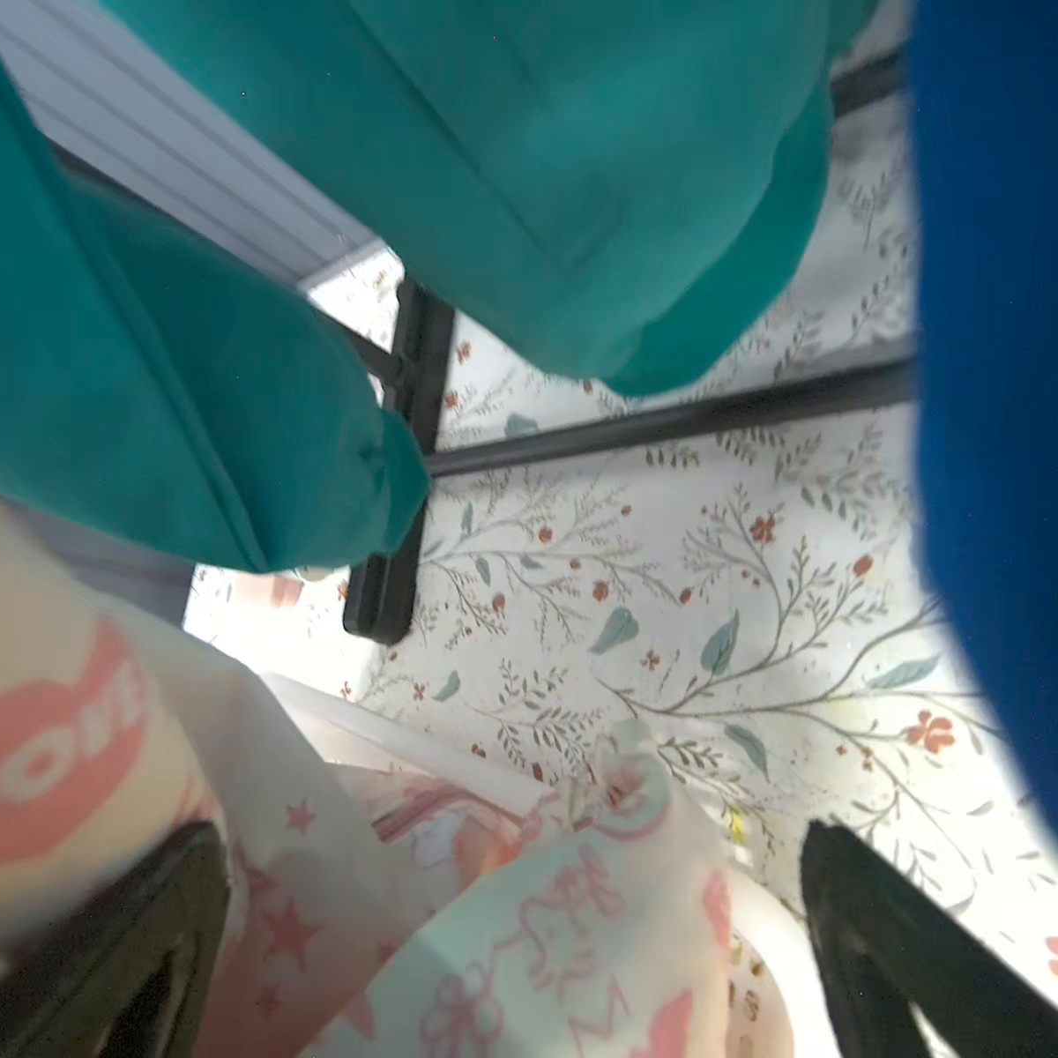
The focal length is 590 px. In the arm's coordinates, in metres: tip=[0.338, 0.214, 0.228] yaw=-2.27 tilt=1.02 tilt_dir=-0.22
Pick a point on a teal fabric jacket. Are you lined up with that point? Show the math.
Teal fabric jacket: pixel (147, 391)
Spot straight below the gripper: (834, 815)
Error right in the image ≈ -0.067 m
Error up in the image ≈ 0.082 m
Image right, in the arm's axes = (cos(yaw), sin(yaw)) = (cos(-2.27), sin(-2.27)) = (-0.644, -0.765)
Image up, in the arm's axes = (-sin(yaw), cos(yaw)) = (0.765, -0.644)
Move = error right × image right + error up × image up = -0.067 × (-0.644, -0.765) + 0.082 × (0.765, -0.644) = (0.106, -0.002) m
Goal = tip + move = (0.338, 0.214) + (0.106, -0.002) = (0.444, 0.212) m
Length of the move = √(0.106² + (-0.002)²) = 0.106 m
Lined up (within 0.02 m)? 0.106 ≥ 0.02, so no
